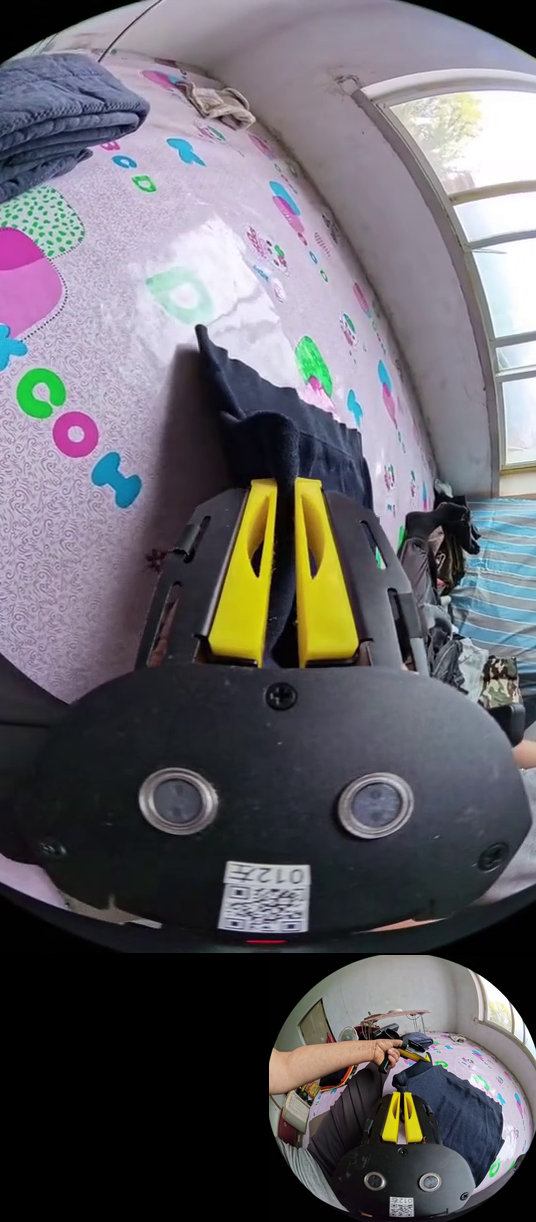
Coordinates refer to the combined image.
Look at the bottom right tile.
What's the camera's distance to point (423, 1043)?
1. 1.11 m
2. 0.62 m
3. 0.35 m
Answer: 1
What's the camera's distance to point (462, 1075)?
1. 0.75 m
2. 0.08 m
3. 0.36 m
4. 0.17 m
Answer: 1
What's the camera's distance to point (460, 1035)?
1. 7.67 m
2. 3.61 m
3. 1.70 m
4. 16.30 m
Answer: 3
What's the camera's distance to point (460, 1049)?
1. 1.30 m
2. 0.68 m
3. 0.35 m
Answer: 1
What's the camera's distance to point (416, 1033)?
1. 1.24 m
2. 0.84 m
Answer: 1
What's the camera's distance to point (409, 1061)?
1. 2.32 m
2. 1.53 m
3. 1.01 m
Answer: 3
Let me check the distance from point (460, 1035) to point (460, 1049).
1. 0.58 m
2. 1.13 m
3. 0.29 m
Answer: 2
What's the depth to point (453, 1040)?
1. 1.25 m
2. 0.62 m
3. 1.78 m
4. 0.88 m
Answer: 3
